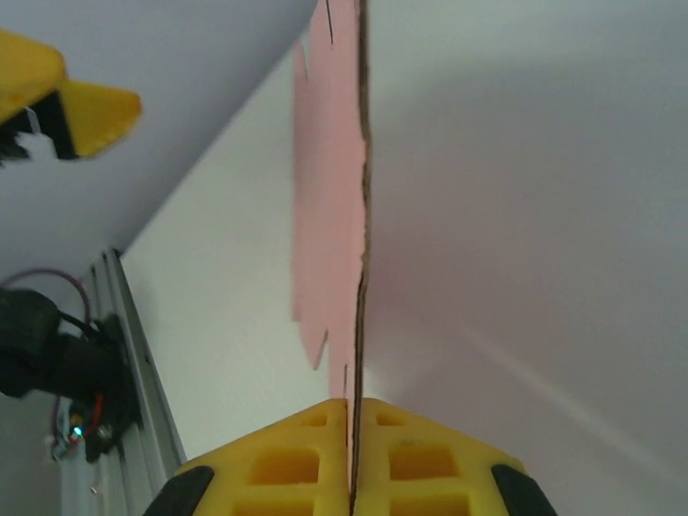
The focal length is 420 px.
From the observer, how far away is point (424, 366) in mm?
253

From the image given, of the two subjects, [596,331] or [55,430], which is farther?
[55,430]

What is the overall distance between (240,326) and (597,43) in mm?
357

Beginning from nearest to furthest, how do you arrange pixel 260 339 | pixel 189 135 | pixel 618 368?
pixel 618 368
pixel 260 339
pixel 189 135

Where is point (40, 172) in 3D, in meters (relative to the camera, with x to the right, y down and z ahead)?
(-0.465, -0.129, 0.631)

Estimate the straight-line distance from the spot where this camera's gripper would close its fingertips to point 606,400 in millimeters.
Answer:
154

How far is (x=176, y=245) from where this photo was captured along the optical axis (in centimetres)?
56.4

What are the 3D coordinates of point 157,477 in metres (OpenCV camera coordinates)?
(-0.156, 0.182, 0.343)

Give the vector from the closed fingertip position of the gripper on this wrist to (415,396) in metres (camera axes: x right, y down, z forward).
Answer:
(0.040, 0.046, 0.153)

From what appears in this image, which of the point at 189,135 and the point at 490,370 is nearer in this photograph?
the point at 490,370

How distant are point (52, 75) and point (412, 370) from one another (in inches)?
10.06

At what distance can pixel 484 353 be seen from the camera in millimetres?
235

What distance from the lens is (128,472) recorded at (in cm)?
37.8

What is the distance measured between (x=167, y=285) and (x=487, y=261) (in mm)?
403

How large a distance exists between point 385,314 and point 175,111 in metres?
0.579

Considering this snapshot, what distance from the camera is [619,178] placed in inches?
9.25

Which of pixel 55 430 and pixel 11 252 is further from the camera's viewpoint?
pixel 11 252

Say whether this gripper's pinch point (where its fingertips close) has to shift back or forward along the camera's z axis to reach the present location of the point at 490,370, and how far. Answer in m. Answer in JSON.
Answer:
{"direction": "forward", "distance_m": 0.134}

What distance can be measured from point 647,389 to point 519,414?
5.6 cm

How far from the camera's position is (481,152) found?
0.310m

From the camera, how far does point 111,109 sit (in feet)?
0.996

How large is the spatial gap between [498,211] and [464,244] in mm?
30

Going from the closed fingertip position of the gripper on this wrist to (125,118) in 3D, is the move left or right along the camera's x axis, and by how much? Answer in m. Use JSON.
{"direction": "left", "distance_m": 0.166}

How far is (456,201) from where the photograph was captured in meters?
0.301

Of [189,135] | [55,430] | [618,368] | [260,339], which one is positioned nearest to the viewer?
[618,368]

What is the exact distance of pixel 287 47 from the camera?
73.8cm

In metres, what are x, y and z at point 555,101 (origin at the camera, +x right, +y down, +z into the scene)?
(0.146, -0.109, 0.290)
